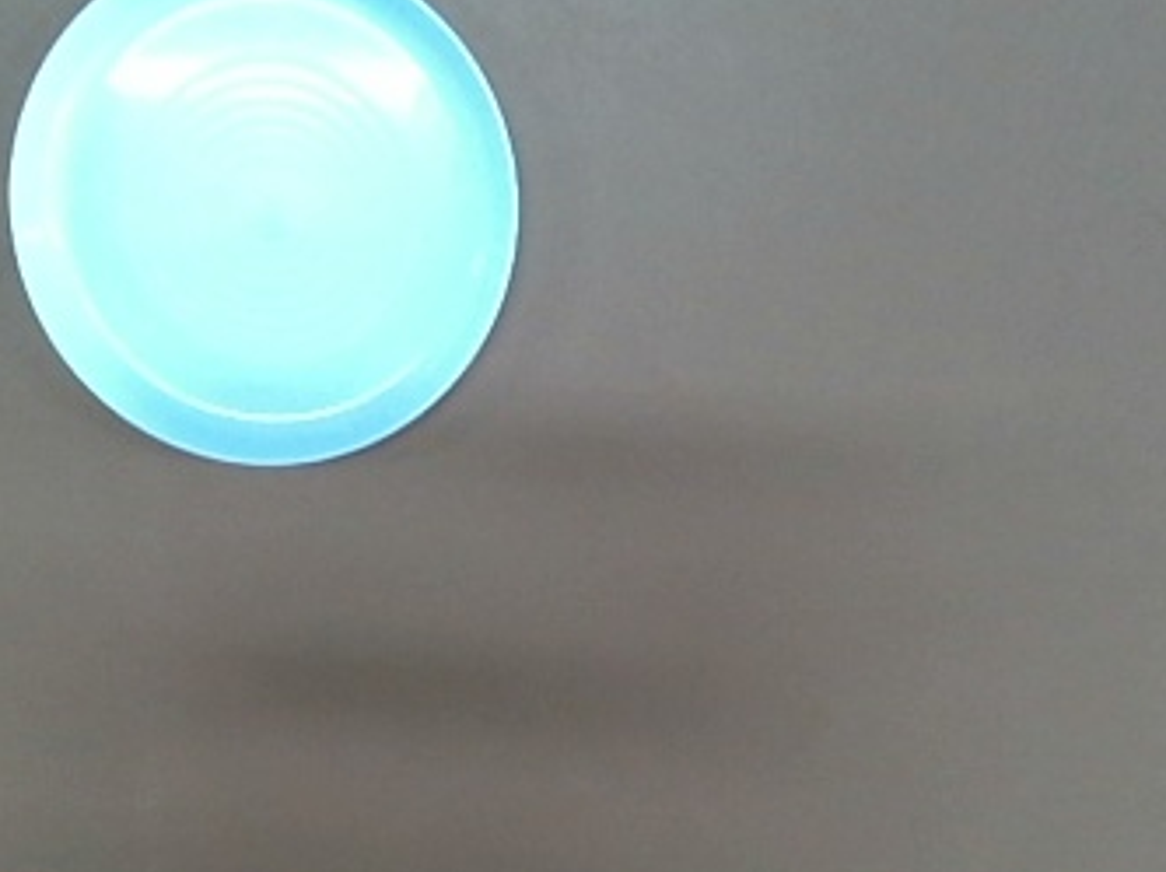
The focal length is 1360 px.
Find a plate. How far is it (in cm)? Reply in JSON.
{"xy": [264, 176], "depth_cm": 50.0}
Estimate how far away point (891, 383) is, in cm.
52.2
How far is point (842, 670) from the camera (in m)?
0.56
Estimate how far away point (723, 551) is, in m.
0.54
